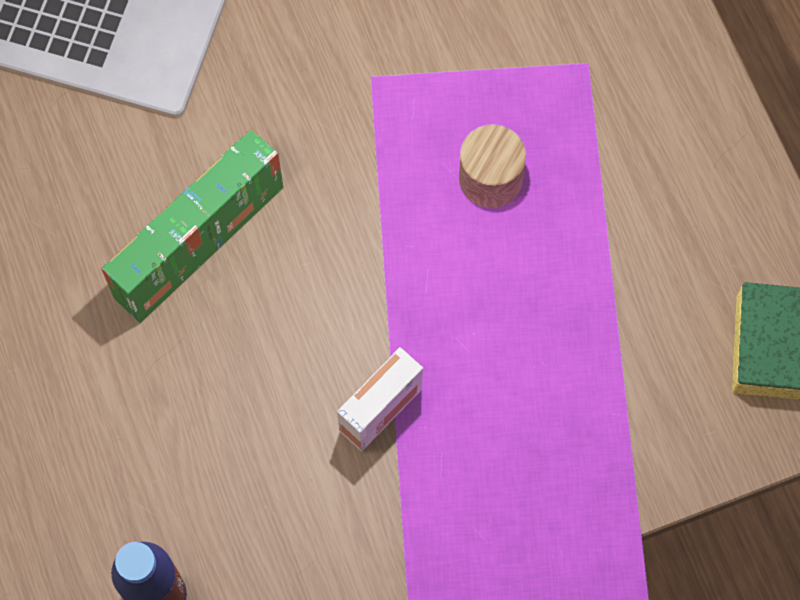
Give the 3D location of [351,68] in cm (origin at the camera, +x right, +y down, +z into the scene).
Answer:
(-4.5, -21.7, 179.3)

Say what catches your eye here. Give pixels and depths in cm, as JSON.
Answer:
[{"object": "cylinder", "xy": [491, 166], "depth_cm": 169.8}]

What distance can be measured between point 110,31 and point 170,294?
0.265 meters

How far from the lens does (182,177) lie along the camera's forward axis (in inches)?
69.20

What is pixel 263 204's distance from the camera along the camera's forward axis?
1743 mm

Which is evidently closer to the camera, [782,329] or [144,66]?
[782,329]

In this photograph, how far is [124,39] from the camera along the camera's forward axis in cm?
179.0

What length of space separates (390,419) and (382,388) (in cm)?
5.9

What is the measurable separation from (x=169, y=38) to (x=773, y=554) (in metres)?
1.104

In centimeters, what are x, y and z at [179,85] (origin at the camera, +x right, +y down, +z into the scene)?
(-20.4, -19.9, 177.4)

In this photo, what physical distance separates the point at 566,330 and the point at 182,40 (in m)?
0.451

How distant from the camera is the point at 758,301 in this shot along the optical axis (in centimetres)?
168.1

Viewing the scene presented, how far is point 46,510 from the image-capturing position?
165.7 centimetres

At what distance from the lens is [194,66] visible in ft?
5.842

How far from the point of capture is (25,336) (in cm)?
170.8

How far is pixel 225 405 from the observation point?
1.688 meters

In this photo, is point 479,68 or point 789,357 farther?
point 479,68
